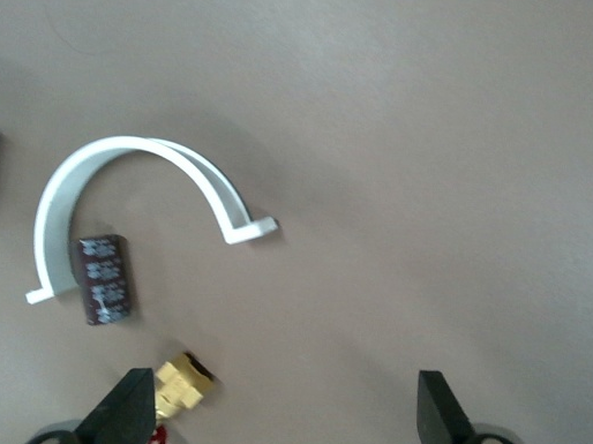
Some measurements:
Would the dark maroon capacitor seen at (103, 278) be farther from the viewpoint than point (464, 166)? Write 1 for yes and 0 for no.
1
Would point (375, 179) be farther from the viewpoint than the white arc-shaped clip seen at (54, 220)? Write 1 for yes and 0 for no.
0
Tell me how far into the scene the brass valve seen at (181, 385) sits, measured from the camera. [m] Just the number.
0.309
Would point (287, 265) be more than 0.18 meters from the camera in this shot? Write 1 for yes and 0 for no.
1
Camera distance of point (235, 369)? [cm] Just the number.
32.2
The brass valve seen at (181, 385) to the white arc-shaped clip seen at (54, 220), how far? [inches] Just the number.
6.0
